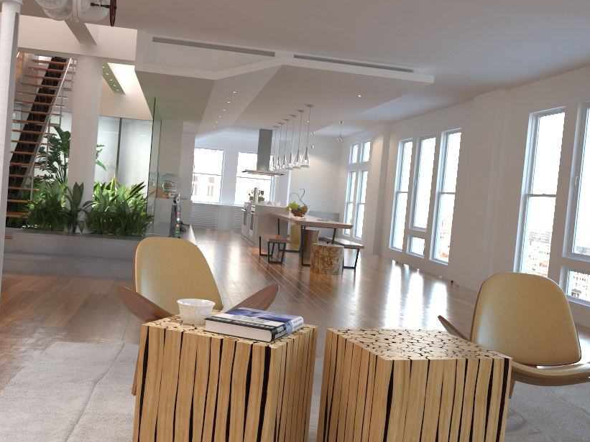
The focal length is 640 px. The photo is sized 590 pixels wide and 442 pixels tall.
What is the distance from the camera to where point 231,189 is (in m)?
17.0

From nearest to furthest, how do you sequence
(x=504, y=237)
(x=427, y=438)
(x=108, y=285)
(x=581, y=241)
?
(x=427, y=438) → (x=108, y=285) → (x=581, y=241) → (x=504, y=237)

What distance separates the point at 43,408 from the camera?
284cm

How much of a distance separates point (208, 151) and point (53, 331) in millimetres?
13021

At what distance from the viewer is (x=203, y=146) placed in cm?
1687

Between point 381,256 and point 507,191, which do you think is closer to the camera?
point 507,191

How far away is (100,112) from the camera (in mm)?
12022

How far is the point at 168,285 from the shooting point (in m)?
3.74

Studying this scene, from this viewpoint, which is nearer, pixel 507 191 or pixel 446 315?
pixel 446 315

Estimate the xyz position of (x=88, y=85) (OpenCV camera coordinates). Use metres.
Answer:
(-2.57, -1.68, 7.90)

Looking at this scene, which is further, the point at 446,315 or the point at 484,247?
the point at 484,247

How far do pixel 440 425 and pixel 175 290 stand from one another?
1.93m

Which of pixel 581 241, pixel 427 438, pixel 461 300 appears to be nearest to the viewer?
pixel 427 438

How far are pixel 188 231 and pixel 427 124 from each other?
4.54 meters

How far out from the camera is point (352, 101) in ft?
30.8

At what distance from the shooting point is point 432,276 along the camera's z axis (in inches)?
393

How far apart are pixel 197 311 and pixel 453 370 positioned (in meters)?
0.98

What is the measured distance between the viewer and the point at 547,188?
298 inches

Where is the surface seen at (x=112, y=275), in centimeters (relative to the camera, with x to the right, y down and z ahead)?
(-198, 60, 688)

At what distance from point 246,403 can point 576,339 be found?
6.36 ft

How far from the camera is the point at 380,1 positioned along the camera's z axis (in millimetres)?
5234

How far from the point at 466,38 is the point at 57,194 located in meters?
5.20

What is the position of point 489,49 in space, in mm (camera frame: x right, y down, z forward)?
(1962, -1734, 6479)
